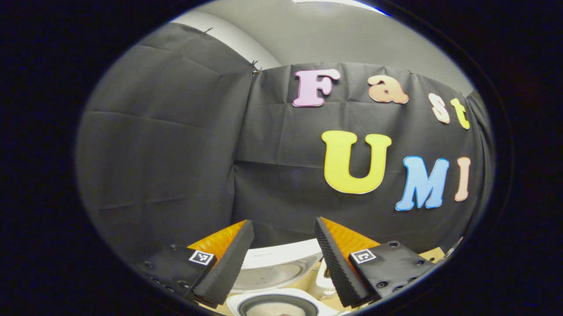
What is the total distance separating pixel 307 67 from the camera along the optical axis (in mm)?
794

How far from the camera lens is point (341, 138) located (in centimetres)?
65.7

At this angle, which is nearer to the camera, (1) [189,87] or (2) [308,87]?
(1) [189,87]

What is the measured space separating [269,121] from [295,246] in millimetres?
771

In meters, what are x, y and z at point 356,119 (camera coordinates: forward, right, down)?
(0.646, 0.399, -0.249)

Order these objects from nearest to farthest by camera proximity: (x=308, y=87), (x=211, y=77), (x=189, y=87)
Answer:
(x=189, y=87)
(x=211, y=77)
(x=308, y=87)

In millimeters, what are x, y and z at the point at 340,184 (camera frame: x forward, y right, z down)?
(629, 282, 134)

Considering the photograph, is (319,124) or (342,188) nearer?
(342,188)

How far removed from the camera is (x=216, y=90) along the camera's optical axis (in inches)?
26.51

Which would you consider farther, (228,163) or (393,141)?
(228,163)

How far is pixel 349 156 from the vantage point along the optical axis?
0.633 metres

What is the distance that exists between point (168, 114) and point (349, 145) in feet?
2.897

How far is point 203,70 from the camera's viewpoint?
0.555 metres

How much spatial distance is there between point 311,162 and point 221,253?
25.90 inches

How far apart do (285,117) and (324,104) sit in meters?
0.253

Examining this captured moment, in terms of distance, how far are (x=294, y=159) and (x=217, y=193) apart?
490mm

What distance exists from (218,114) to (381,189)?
3.248 ft

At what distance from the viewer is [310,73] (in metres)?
0.773

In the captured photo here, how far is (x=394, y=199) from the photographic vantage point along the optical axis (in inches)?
20.11

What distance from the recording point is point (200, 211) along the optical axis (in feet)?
2.022

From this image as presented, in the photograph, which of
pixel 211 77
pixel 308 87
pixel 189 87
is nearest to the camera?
pixel 189 87

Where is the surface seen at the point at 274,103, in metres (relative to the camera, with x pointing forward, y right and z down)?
(0.850, -0.053, -0.423)

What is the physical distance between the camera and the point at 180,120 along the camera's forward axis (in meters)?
0.514
